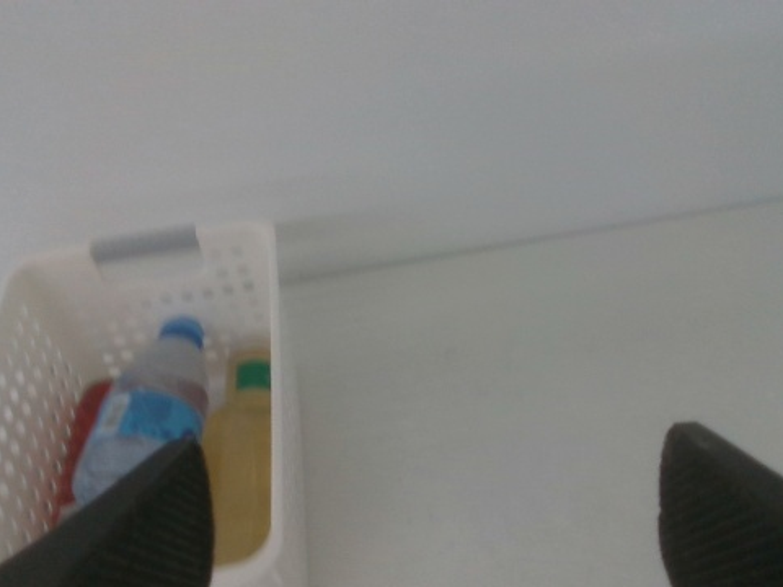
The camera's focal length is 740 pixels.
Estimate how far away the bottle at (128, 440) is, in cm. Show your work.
Real size ≈ 11.5 cm
Edge pixels: (77, 499), (202, 357)
Apparent size = sqrt((202 - 77)^2 + (499 - 357)^2) = 189 px
Distance from the camera = focal length * real size / apparent size = 740 * 11.5 / 189 = 45.0 cm
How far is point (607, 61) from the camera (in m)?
0.563
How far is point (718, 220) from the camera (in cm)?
66.8
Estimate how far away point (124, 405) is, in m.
0.461
